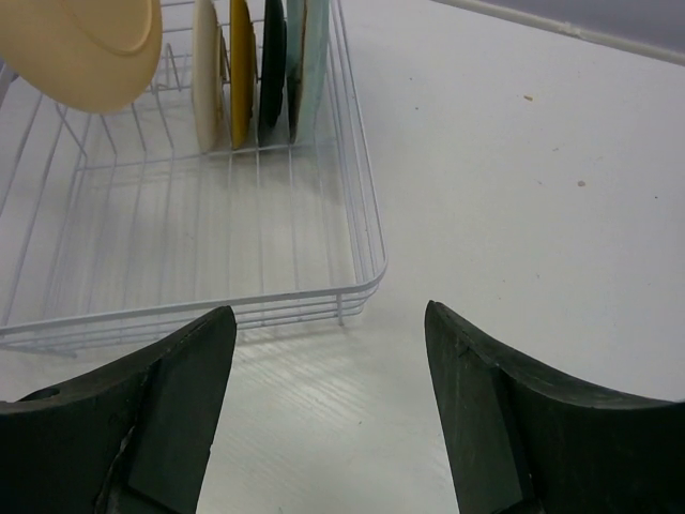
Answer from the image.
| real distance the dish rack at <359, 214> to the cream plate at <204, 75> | 18 cm. |
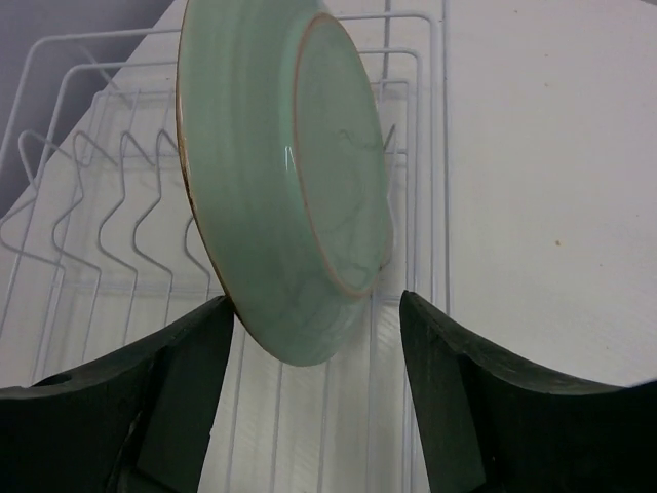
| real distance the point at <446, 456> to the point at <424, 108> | 29 cm. |
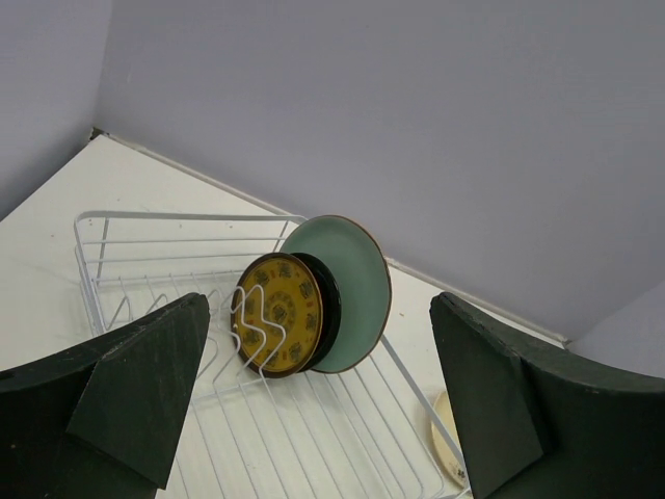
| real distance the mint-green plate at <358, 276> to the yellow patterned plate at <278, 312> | 11 cm. |
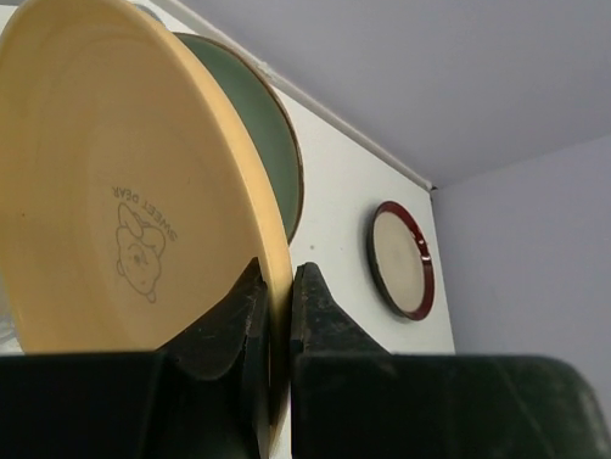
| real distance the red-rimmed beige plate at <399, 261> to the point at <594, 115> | 43 cm. |
